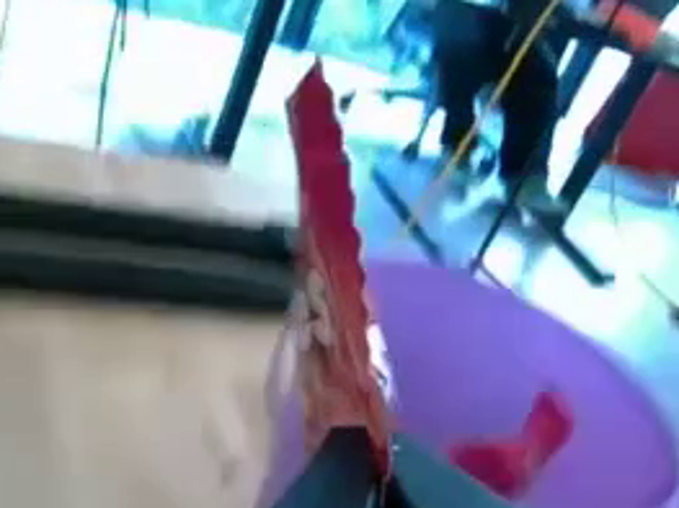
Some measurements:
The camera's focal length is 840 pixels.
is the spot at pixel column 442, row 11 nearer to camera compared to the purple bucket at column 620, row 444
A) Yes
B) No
B) No
